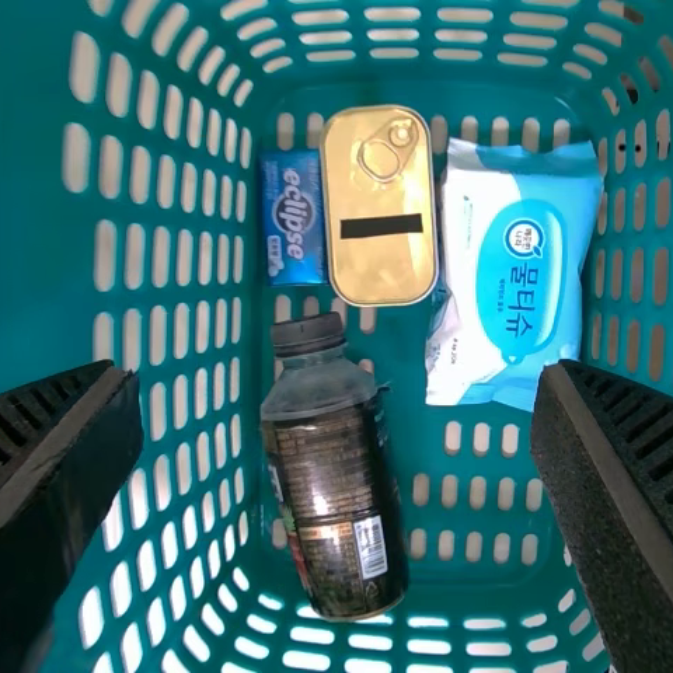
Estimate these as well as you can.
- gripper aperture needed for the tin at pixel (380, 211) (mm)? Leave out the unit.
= 57
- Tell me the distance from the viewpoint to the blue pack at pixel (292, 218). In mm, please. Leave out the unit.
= 312
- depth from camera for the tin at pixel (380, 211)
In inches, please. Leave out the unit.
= 11.2
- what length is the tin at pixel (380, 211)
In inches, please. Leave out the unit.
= 4.0
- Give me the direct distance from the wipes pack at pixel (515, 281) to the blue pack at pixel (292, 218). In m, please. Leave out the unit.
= 0.129
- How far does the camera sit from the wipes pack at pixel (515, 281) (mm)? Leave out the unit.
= 280
